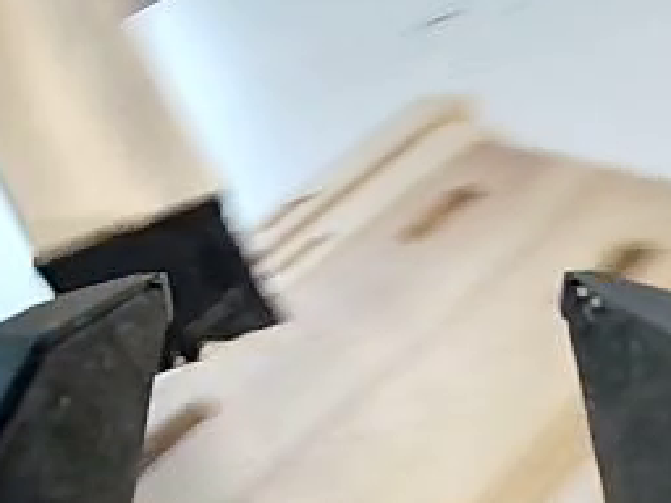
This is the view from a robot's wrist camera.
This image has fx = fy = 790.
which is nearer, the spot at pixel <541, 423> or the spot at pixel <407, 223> spot at pixel <541, 423>
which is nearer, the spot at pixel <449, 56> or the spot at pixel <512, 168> spot at pixel <512, 168>
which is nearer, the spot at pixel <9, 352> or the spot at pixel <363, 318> spot at pixel <9, 352>
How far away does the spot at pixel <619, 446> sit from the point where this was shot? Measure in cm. 8.4
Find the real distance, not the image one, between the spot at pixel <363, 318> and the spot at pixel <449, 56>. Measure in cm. 25.3
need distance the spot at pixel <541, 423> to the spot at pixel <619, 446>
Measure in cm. 12.8
